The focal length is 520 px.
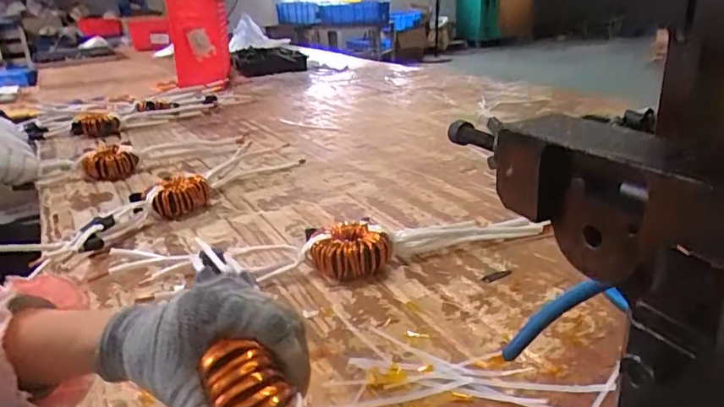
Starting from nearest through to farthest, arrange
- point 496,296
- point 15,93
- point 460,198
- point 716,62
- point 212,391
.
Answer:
point 716,62, point 212,391, point 496,296, point 460,198, point 15,93

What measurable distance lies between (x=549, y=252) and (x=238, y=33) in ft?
6.742

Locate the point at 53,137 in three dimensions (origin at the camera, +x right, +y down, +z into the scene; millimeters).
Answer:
(-648, -140, 1103)

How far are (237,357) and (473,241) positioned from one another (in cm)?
38.6

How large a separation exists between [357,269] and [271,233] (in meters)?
0.175

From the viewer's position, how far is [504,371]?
0.423 metres

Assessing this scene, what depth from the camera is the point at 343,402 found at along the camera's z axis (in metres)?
0.407

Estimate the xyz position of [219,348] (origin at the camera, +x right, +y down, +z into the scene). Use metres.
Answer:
(-0.077, 0.078, 0.282)

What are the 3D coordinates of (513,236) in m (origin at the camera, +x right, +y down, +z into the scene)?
(0.178, 0.038, 0.615)

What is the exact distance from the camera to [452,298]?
0.522 m

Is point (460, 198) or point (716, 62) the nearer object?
point (716, 62)

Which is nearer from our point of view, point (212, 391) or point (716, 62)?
point (716, 62)

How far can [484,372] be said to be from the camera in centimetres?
42.5

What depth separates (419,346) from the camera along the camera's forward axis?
1.523 ft

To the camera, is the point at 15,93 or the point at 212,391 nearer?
the point at 212,391

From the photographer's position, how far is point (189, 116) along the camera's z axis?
1304 mm

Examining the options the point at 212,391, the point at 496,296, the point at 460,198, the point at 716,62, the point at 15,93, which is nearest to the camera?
the point at 716,62

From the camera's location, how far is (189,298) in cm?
28.6

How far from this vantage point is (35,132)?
116.1 cm

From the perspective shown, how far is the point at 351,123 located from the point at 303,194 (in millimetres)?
387

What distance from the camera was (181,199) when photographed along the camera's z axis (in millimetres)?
743

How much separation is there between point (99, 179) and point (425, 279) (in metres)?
0.633

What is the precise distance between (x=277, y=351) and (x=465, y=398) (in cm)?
18.7
